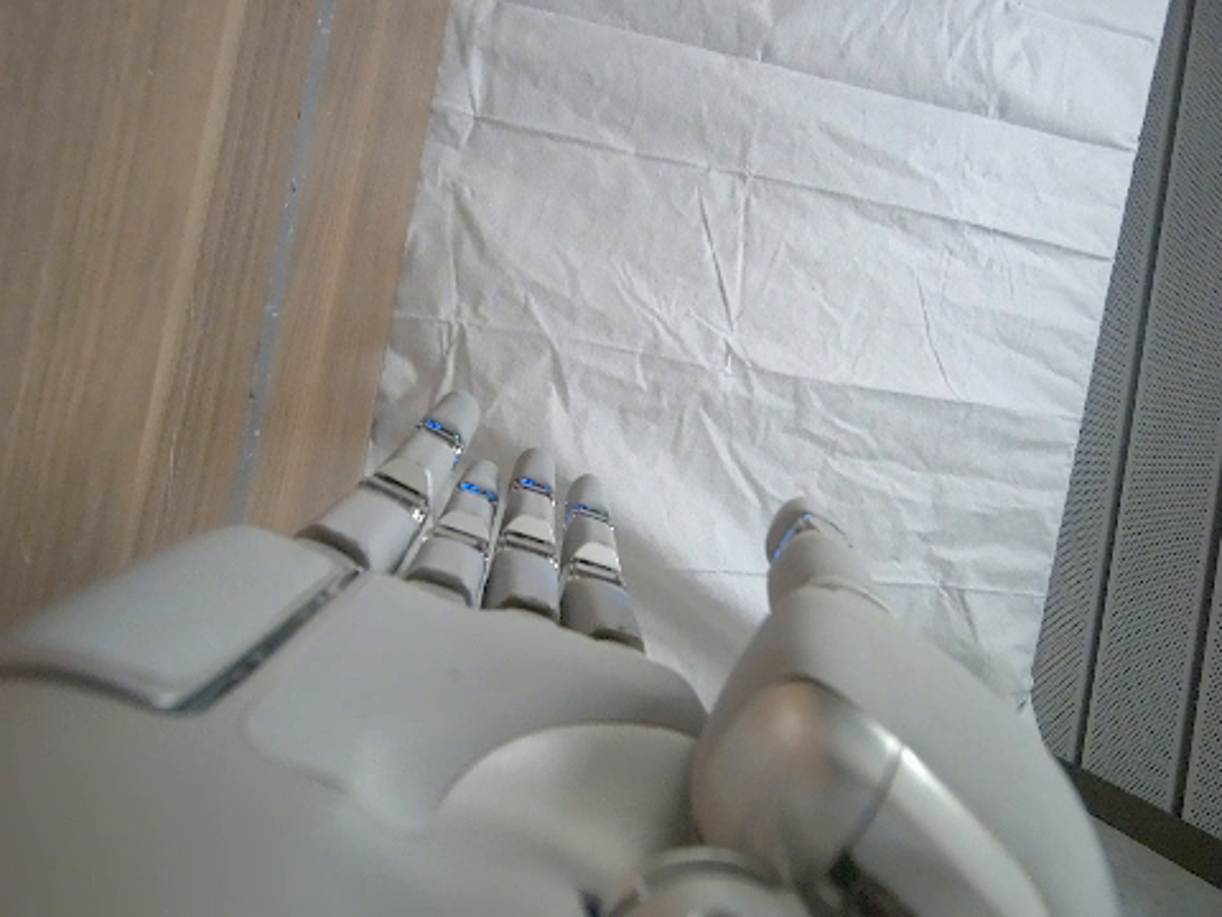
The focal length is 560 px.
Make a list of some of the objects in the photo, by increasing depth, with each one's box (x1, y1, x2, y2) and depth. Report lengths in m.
brown wooden panel: [247, 0, 448, 530], 0.404 m
white creased sheet: [369, 0, 1163, 703], 0.610 m
gray perforated metal panel: [1031, 0, 1189, 762], 1.395 m

